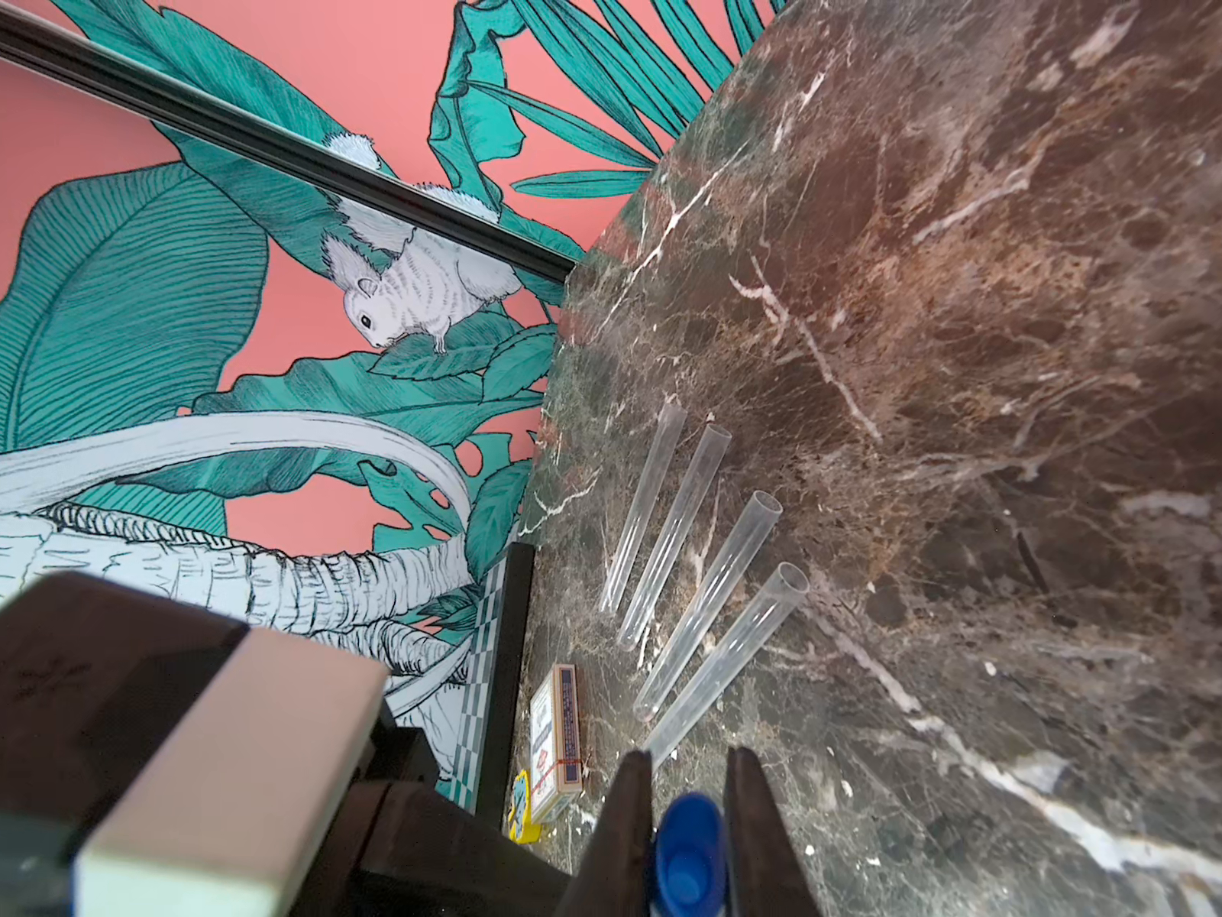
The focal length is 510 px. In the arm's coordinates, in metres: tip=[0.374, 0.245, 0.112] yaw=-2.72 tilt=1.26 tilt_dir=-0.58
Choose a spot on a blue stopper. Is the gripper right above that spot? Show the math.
Blue stopper: at (693, 832)
Going straight down, the gripper lands at: (996, 762)
Gap right in the picture ≈ 0.016 m, ignoring height (the point only appears left of the landing spot because of the viewpoint)
Gap up in the picture ≈ -0.007 m
Picture right, in the arm's axes = (cos(yaw), sin(yaw)) = (cos(-2.72), sin(-2.72)) = (-0.912, -0.409)
Picture up, in the arm's axes = (-sin(yaw), cos(yaw)) = (0.409, -0.912)
Move = gap right × picture right + gap up × picture up = 0.016 × (-0.912, -0.409) + (-0.007) × (0.409, -0.912) = (-0.017, 0.000) m
New position = tip + move = (0.374, 0.245) + (-0.017, 0.000) = (0.357, 0.245) m
Distance to move = √((-0.017)² + 0.000²) = 0.017 m
Lined up (within 0.02 m)? 0.017 < 0.02, so yes
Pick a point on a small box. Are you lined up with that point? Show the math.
Small box: at (556, 772)
Going straight down, the gripper lands at: (996, 762)
Gap right in the picture ≈ -0.305 m
Gap up in the picture ≈ -0.011 m
Picture right, in the arm's axes = (cos(yaw), sin(yaw)) = (cos(-2.72), sin(-2.72)) = (-0.912, -0.409)
Picture up, in the arm's axes = (-sin(yaw), cos(yaw)) = (0.409, -0.912)
Move = gap right × picture right + gap up × picture up = -0.305 × (-0.912, -0.409) + (-0.011) × (0.409, -0.912) = (0.274, 0.135) m
New position = tip + move = (0.374, 0.245) + (0.274, 0.135) = (0.648, 0.380) m
Distance to move = √(0.274² + 0.135²) = 0.305 m
Lined up (within 0.02 m)? 0.305 ≥ 0.02, so no
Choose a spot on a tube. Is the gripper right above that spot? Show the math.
Tube: at (760, 513)
Going straight down, the gripper lands at: (996, 762)
Gap right in the picture ≈ -0.075 m
Gap up in the picture ≈ 0.091 m
Picture right, in the arm's axes = (cos(yaw), sin(yaw)) = (cos(-2.72), sin(-2.72)) = (-0.912, -0.409)
Picture up, in the arm's axes = (-sin(yaw), cos(yaw)) = (0.409, -0.912)
Move = gap right × picture right + gap up × picture up = -0.075 × (-0.912, -0.409) + 0.091 × (0.409, -0.912) = (0.106, -0.052) m
New position = tip + move = (0.374, 0.245) + (0.106, -0.052) = (0.480, 0.193) m
Distance to move = √(0.106² + (-0.052)²) = 0.118 m
Lined up (within 0.02 m)? 0.118 ≥ 0.02, so no
